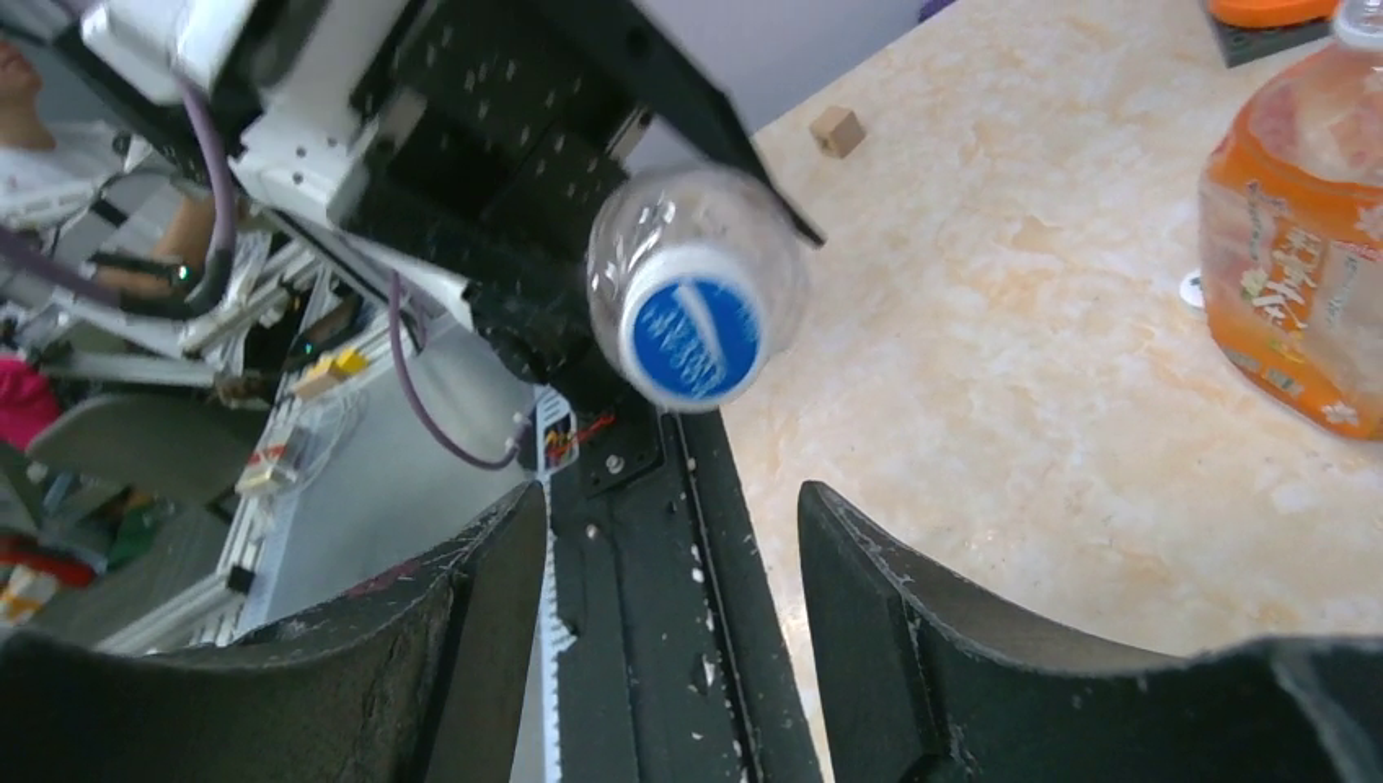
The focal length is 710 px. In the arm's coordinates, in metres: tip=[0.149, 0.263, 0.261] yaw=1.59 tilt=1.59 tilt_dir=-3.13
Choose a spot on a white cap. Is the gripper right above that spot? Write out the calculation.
White cap: at (693, 318)
Where the gripper would land: (955, 766)
Error right in the image ≈ 0.021 m, after correcting for the viewing angle (in raw pixels, the point is left of the landing spot)
Error up in the image ≈ 0.016 m
Image right, in the arm's axes = (cos(yaw), sin(yaw)) = (cos(1.59), sin(1.59)) = (-0.019, 1.000)
Image up, in the arm's axes = (-sin(yaw), cos(yaw)) = (-1.000, -0.019)
Move = error right · image right + error up · image up = 0.021 · (-0.019, 1.000) + 0.016 · (-1.000, -0.019) = (-0.016, 0.021) m
Goal = tip + move = (0.149, 0.263) + (-0.016, 0.021) = (0.133, 0.284) m
Length of the move = √((-0.016)² + 0.021²) = 0.026 m
Lined up (within 0.02 m)? 0.026 ≥ 0.02, so no
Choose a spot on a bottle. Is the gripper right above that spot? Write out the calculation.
Bottle: at (693, 253)
Where the gripper would land: (955, 766)
Error right in the image ≈ 0.025 m, after correcting for the viewing angle (in raw pixels, the point is left of the landing spot)
Error up in the image ≈ 0.028 m
Image right, in the arm's axes = (cos(yaw), sin(yaw)) = (cos(1.59), sin(1.59)) = (-0.019, 1.000)
Image up, in the arm's axes = (-sin(yaw), cos(yaw)) = (-1.000, -0.019)
Move = error right · image right + error up · image up = 0.025 · (-0.019, 1.000) + 0.028 · (-1.000, -0.019) = (-0.028, 0.024) m
Goal = tip + move = (0.149, 0.263) + (-0.028, 0.024) = (0.121, 0.287) m
Length of the move = √((-0.028)² + 0.024²) = 0.037 m
Lined up (within 0.02 m)? 0.037 ≥ 0.02, so no
